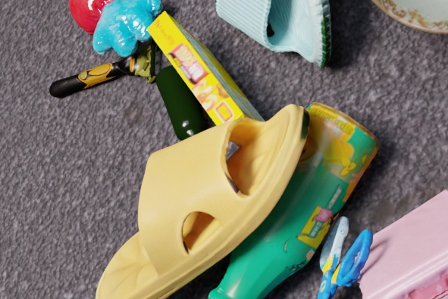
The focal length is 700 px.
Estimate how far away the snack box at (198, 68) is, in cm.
63.2
